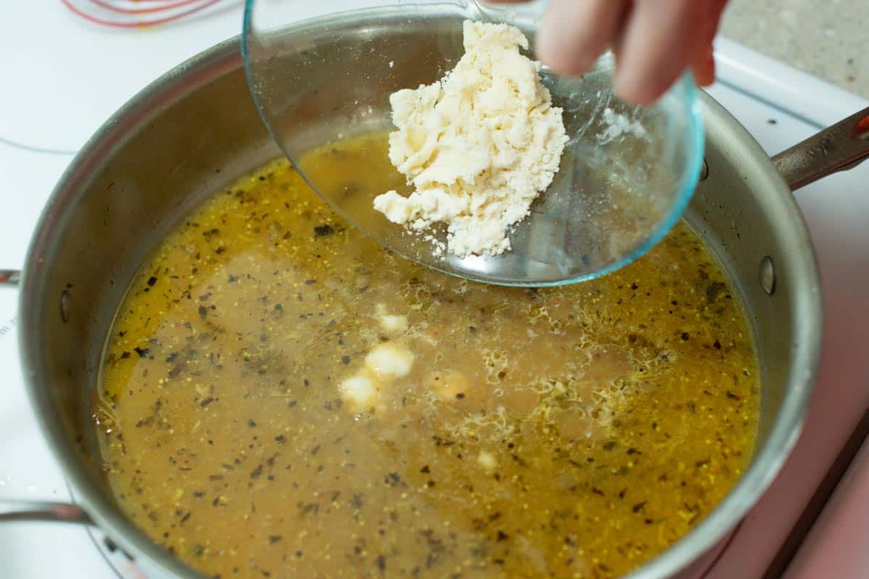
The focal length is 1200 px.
In this picture, how far from the camera is the crumbly dough clump at column 475, row 144, in cm?

36.8 cm

Not the length, the width: how wide is the crumbly dough clump at column 475, row 144, in cm?

5.4 cm

